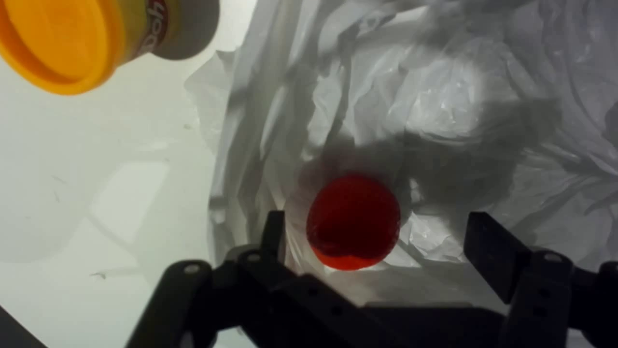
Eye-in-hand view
[request] In the camera's view, should the gripper head right or left to get from the orange-red lid at pixel (61, 34) to the red ball at pixel (353, 220)?
a: left
b: right
[reply] b
[request] To widen the gap between the red ball at pixel (353, 220) and the orange-red lid at pixel (61, 34) by moving only the orange-red lid at pixel (61, 34), should it be shoved right or left in the image?
a: right
b: left
[reply] b
